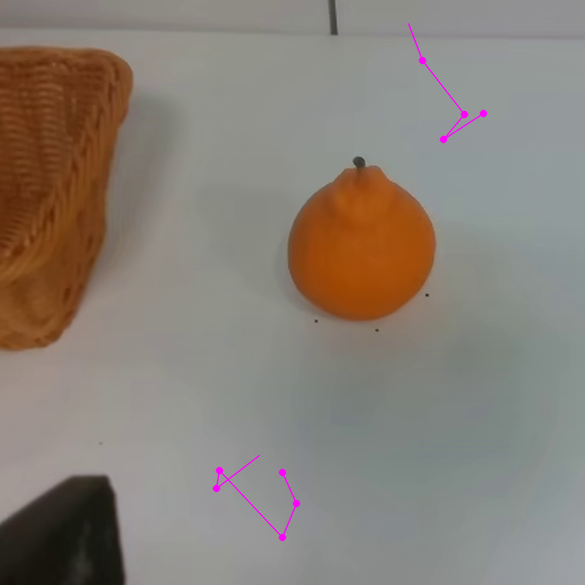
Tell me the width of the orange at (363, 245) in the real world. 3.0 inches
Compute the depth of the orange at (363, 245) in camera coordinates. 17.7 inches
